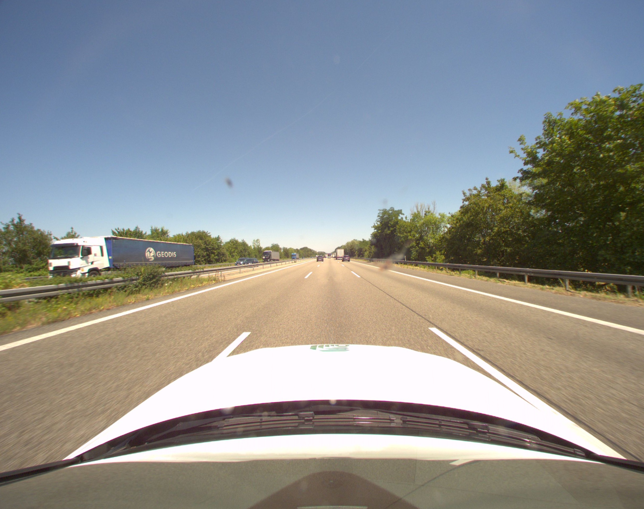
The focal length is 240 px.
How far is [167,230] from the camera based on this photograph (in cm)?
5046

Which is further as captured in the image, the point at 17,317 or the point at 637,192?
the point at 637,192

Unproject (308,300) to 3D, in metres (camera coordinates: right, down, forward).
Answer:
(-0.60, 1.60, 8.16)

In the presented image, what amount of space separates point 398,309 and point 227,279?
13.0 m

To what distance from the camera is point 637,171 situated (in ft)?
32.6

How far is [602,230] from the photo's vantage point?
1178 centimetres

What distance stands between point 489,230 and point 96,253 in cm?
3459

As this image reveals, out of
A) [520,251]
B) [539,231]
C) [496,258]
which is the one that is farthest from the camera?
[496,258]

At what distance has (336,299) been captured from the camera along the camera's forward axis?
826 centimetres

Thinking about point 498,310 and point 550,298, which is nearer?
point 498,310

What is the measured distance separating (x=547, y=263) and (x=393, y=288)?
10680 mm

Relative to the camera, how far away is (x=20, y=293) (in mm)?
6274

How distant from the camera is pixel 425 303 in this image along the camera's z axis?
7.49m

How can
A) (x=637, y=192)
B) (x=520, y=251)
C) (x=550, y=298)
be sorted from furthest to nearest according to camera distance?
(x=520, y=251) → (x=637, y=192) → (x=550, y=298)

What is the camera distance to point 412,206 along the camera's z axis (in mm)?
49765

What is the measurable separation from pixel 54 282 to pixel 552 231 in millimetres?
23918

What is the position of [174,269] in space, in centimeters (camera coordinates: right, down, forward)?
(-835, 88, 1319)

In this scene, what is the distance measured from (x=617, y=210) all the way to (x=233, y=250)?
80.2m

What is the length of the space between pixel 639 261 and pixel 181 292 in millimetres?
19284

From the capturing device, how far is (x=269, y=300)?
27.1ft

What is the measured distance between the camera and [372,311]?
6496 millimetres

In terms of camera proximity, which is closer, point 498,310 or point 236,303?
point 498,310

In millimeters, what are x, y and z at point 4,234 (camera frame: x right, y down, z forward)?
(-32464, -1818, 24325)
